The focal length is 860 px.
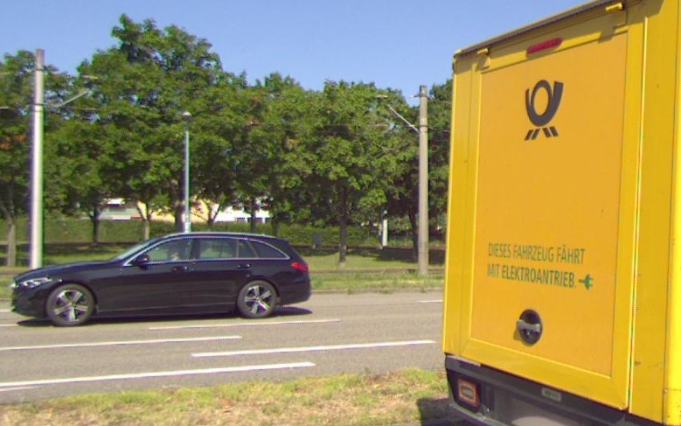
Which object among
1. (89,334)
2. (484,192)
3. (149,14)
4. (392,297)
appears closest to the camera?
(392,297)

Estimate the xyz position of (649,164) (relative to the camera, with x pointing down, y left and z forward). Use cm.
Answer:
(-15, -99, 266)

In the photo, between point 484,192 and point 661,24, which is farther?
point 661,24

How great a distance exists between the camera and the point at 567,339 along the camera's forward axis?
8.39 ft

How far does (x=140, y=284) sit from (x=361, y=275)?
41.9ft

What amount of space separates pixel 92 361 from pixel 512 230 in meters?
7.80

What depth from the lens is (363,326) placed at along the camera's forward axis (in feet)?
7.66

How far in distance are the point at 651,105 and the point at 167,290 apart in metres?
12.9

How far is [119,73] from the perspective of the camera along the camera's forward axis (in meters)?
38.2

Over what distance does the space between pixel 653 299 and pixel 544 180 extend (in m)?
0.58

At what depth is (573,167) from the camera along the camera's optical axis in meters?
2.58

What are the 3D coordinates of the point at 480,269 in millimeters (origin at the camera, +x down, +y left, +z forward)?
(157, -402, 2451)

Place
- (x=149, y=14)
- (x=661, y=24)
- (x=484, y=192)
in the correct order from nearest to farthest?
(x=484, y=192), (x=661, y=24), (x=149, y=14)

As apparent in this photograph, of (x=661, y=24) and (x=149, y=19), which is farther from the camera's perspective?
(x=149, y=19)

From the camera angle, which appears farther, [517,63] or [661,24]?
[661,24]

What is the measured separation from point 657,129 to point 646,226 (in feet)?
1.01

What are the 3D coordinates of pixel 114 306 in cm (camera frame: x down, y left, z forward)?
(142, 347, 1470)

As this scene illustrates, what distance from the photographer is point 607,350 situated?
2.62 m

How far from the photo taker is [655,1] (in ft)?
8.75

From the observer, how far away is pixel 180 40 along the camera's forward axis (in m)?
40.8

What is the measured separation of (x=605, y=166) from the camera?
2.60 m

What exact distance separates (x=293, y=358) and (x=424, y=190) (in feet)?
23.0

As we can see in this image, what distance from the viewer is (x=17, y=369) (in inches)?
356
